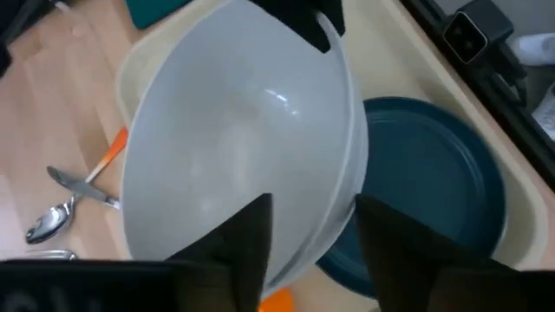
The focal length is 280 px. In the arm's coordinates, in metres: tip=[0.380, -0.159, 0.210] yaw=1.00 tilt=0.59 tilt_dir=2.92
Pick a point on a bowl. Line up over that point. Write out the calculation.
Bowl: at (234, 165)
Where the gripper would land: (333, 213)
Error right in the picture ~ -0.061 m
Error up in the picture ~ 0.032 m
Picture right, in the arm's axes = (cos(yaw), sin(yaw)) = (cos(1.00), sin(1.00)) = (0.540, 0.841)
Picture up, in the arm's axes = (-sin(yaw), cos(yaw)) = (-0.841, 0.540)
Move = error right * picture right + error up * picture up = -0.061 * (0.540, 0.841) + 0.032 * (-0.841, 0.540) = (-0.060, -0.034) m
Target = tip + move = (0.380, -0.159) + (-0.060, -0.034) = (0.320, -0.193) m
Distance to move = sqrt((-0.060)**2 + (-0.034)**2) = 0.069 m
Lined up to begin with (within 0.02 m)? 0.069 >= 0.02, so no
